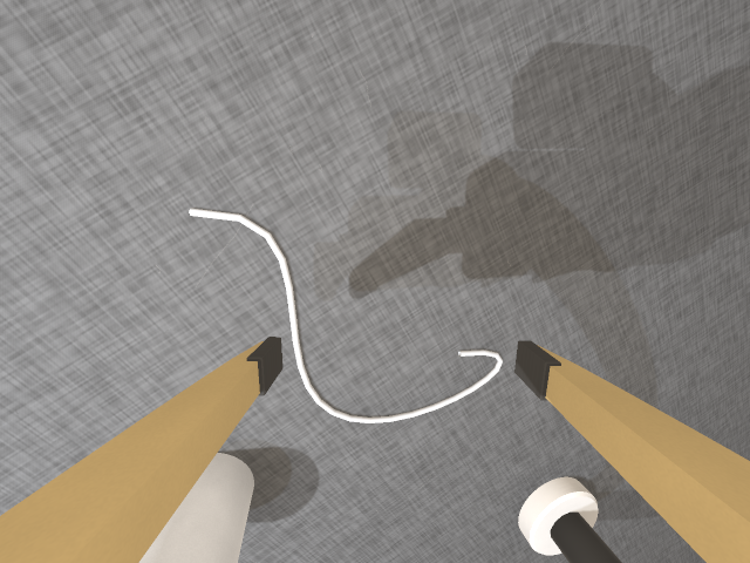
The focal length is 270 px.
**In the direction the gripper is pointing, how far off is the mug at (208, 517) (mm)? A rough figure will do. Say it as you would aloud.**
eighteen millimetres

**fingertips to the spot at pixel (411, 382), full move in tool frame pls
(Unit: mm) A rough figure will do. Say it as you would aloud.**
right nineteen millimetres, down seventy-two millimetres, forward ninety-four millimetres

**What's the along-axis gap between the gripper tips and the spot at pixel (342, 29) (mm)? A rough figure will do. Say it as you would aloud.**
sixty-six millimetres

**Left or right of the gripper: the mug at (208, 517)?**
left

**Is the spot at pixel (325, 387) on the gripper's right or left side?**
left

